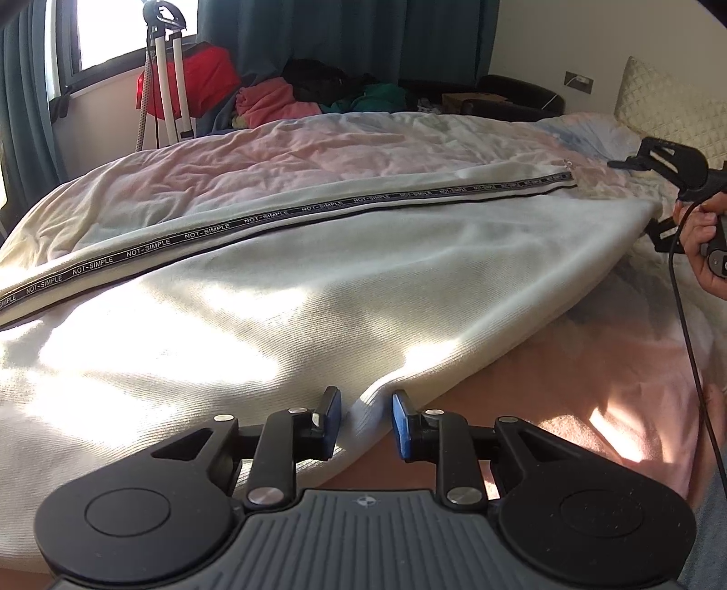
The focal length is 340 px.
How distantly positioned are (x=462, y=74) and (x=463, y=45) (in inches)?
7.45

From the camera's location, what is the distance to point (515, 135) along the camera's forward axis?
680 mm

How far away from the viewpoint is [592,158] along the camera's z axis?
0.691m

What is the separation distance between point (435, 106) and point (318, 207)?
1.574 metres

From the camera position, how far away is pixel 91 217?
310mm

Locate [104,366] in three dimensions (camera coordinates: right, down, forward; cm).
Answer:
(-15.3, 3.0, 15.4)

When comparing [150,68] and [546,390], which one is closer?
[546,390]

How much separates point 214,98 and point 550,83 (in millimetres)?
1606

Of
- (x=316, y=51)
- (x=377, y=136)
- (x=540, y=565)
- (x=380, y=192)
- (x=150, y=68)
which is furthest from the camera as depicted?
(x=316, y=51)

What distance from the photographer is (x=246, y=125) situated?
1.094 meters

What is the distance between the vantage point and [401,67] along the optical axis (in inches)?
55.57

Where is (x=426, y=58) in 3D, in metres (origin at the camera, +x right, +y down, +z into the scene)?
(0.335, -1.378, 1.415)

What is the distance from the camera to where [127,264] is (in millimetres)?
225

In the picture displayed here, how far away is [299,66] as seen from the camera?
118.0cm

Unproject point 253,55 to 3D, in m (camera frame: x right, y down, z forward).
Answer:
(-0.473, -1.108, 1.076)

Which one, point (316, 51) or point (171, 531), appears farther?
point (316, 51)

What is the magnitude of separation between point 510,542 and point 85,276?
0.311 m

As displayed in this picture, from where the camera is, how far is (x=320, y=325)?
0.166 meters

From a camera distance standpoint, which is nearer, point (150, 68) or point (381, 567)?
point (381, 567)

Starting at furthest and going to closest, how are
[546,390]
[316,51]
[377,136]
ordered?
[316,51] → [377,136] → [546,390]

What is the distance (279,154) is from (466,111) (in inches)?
37.99

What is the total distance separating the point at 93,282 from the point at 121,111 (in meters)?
1.489

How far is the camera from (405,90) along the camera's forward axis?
1095mm
